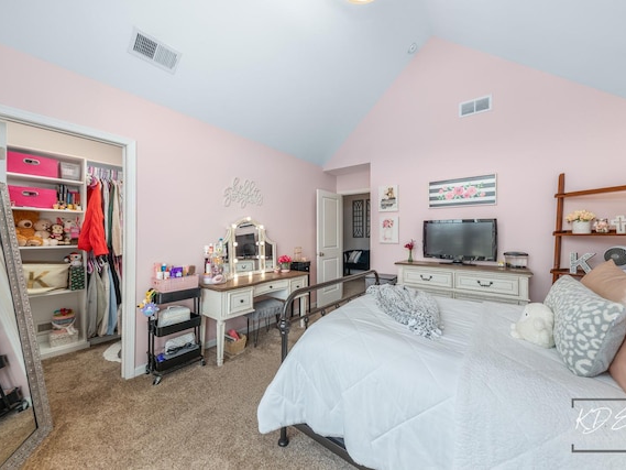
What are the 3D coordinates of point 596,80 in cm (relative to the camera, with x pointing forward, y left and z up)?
(248, -269, 146)

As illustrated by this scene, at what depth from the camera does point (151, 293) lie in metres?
2.29

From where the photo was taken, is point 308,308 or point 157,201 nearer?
point 157,201

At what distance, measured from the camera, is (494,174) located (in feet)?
10.3

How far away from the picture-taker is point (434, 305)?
1755 mm

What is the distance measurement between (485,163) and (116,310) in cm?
473

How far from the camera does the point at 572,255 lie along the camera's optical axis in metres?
2.55

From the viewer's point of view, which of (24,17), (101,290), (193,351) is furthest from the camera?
(101,290)

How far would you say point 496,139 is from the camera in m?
3.13

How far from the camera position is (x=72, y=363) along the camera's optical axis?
2512 mm

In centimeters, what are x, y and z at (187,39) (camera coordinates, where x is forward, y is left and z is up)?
(212, 101, 157)

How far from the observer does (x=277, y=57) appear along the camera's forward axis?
256cm

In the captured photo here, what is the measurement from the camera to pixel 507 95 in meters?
3.05

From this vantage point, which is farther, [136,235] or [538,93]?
[538,93]

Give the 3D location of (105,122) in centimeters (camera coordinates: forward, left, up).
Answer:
(218, 172, 93)

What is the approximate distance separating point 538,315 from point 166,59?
10.2 ft

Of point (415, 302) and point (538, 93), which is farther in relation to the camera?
point (538, 93)

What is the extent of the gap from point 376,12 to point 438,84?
1.34 m

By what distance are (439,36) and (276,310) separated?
401cm

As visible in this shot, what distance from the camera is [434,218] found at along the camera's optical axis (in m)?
3.57

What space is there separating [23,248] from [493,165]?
5.06 meters

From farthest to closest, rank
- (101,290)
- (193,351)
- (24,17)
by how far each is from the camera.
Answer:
1. (101,290)
2. (193,351)
3. (24,17)

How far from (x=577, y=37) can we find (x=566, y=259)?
2.05 meters
